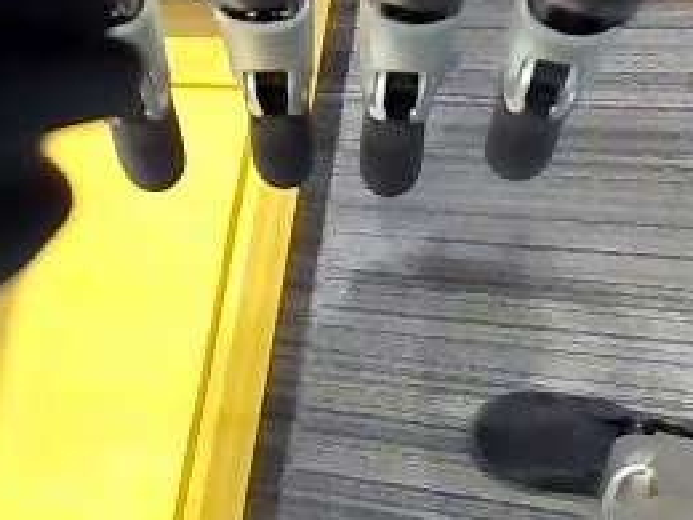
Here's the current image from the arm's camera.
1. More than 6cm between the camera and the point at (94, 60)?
yep
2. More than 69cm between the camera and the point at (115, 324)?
nope
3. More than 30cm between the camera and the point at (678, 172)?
yep
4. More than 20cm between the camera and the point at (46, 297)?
yep
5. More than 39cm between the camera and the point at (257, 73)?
nope
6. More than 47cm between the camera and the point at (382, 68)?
nope
